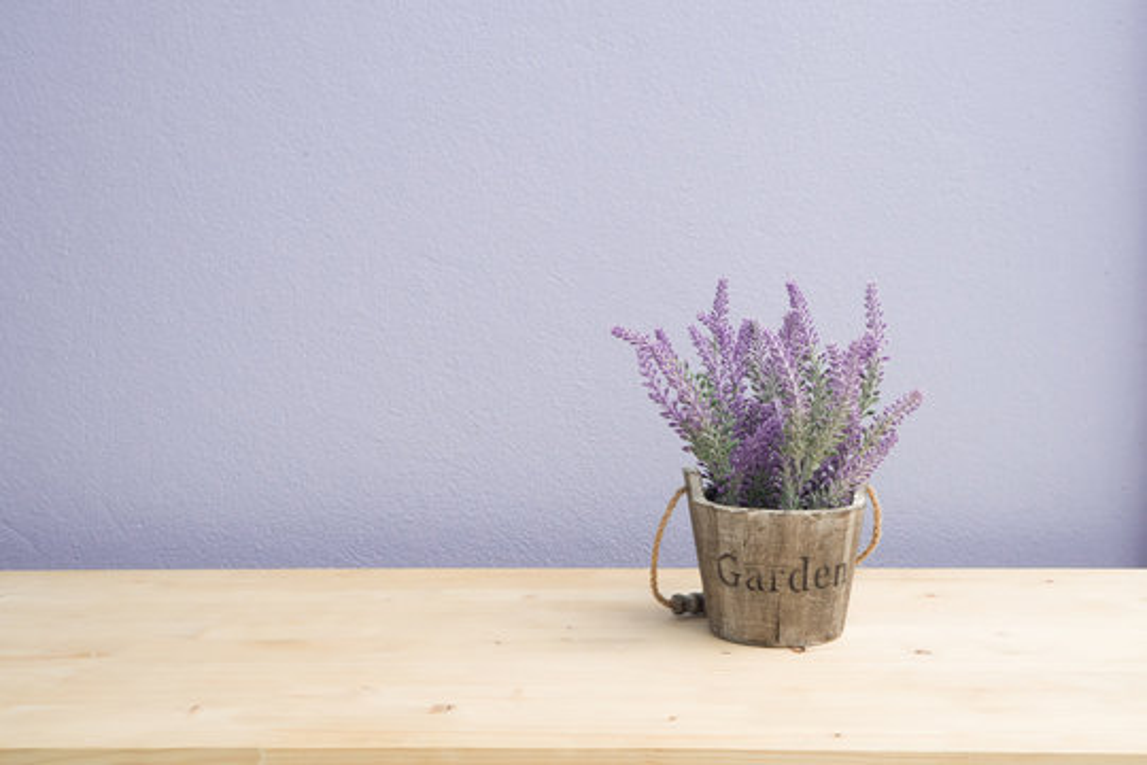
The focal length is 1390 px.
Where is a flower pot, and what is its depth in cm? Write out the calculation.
Pixel: (774, 568)
Edge pixels: (693, 538), (846, 596)
Span in the image = √((846 − 693)² + (596 − 538)²) = 164 px
Actual span ≈ 10.7 cm
Distance from the camera = focal length × actual span ÷ span in the image = 1390 × 10.7 ÷ 164 = 90.7 cm
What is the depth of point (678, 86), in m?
1.159
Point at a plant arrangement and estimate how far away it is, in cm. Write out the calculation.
Pixel: (776, 404)
Edge pixels: (614, 334), (895, 436)
Span in the image = √((895 − 614)² + (436 − 334)²) = 299 px
Actual span ≈ 20.1 cm
Distance from the camera = focal length × actual span ÷ span in the image = 1390 × 20.1 ÷ 299 = 93.4 cm
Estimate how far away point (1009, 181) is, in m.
1.167
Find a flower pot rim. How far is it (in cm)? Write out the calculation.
Pixel: (763, 511)
Edge pixels: (687, 489), (863, 508)
Span in the image = √((863 − 687)² + (508 − 489)²) = 177 px
Actual span ≈ 12.2 cm
Distance from the camera = focal length × actual span ÷ span in the image = 1390 × 12.2 ÷ 177 = 95.8 cm
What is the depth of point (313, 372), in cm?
117.6
